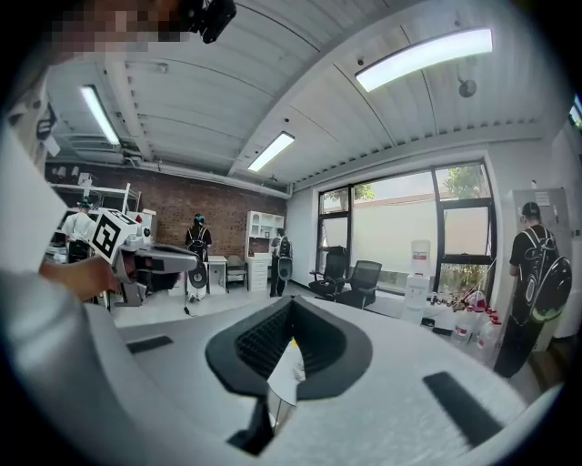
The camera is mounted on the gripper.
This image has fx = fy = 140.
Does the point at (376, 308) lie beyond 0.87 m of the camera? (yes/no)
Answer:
Yes
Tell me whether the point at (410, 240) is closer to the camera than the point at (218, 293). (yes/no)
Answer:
Yes
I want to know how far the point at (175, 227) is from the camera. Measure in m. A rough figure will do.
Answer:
Roughly 2.5 m from the viewpoint.
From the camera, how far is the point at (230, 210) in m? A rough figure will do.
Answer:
3.3 m or so.
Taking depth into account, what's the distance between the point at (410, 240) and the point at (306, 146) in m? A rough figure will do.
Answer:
Straight line: 2.5 m.
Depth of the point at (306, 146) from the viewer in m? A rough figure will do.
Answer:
Roughly 2.3 m.
